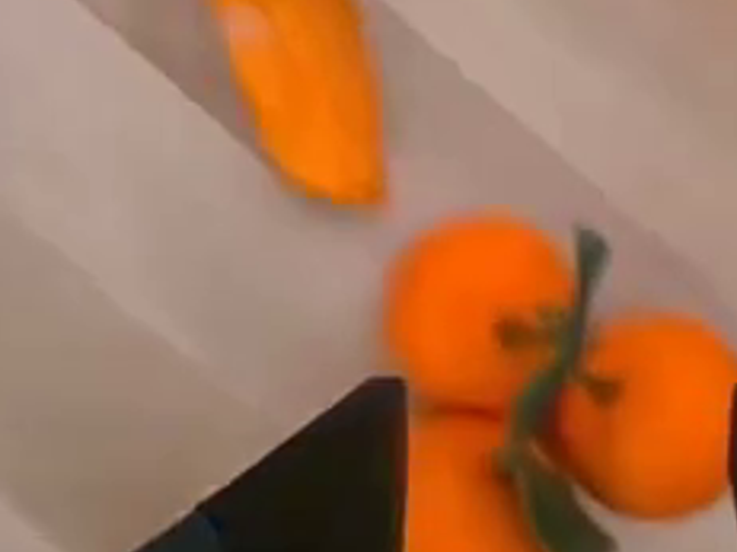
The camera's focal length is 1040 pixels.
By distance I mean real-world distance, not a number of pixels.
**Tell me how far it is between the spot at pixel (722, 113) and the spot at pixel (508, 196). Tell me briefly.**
Around 5.7 cm.

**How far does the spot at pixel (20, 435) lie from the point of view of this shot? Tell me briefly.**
About 23.0 cm.

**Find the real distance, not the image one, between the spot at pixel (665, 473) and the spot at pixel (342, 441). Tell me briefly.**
Best guess: 14.0 cm.

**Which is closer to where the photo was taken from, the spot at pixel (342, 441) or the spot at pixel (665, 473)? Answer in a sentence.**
The spot at pixel (342, 441) is in front.

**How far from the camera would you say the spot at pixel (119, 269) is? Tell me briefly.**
Somewhere near 23.3 cm.

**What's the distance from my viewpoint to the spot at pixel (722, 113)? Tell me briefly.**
Looks like 24.2 cm.

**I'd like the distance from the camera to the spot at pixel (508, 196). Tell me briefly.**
Around 23.8 cm.

